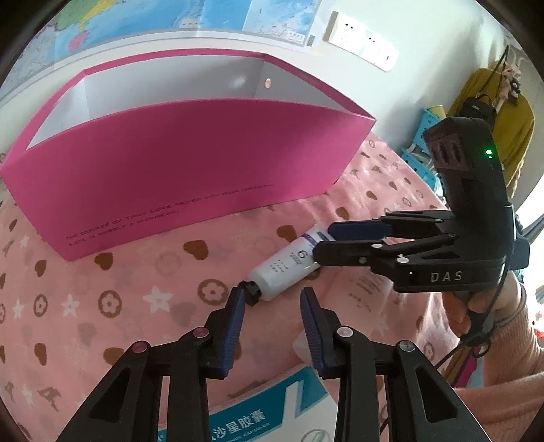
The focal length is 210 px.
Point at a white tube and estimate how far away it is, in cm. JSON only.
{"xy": [293, 263], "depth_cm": 14.5}
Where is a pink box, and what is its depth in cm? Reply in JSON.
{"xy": [152, 143], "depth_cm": 9.0}
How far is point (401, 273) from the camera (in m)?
0.10
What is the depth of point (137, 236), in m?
0.14
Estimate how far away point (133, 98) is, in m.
0.20
